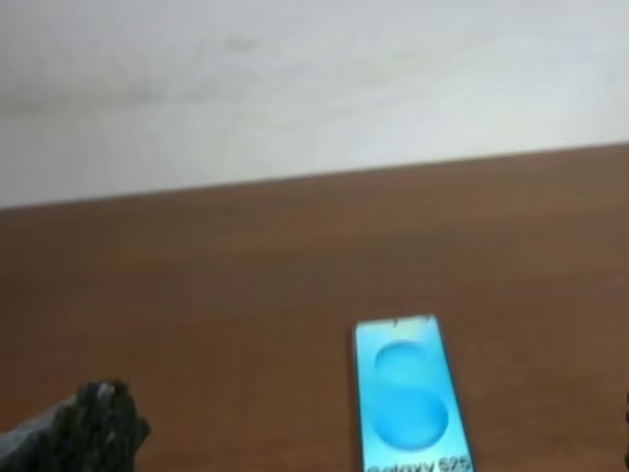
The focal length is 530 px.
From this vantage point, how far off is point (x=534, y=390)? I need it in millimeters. approx. 361 mm
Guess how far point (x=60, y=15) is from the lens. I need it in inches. approx. 22 in
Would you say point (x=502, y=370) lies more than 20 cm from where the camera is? yes
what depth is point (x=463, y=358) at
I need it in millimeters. approx. 394 mm
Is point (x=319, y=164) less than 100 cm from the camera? yes
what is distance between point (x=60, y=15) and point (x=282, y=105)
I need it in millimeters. approx. 241 mm
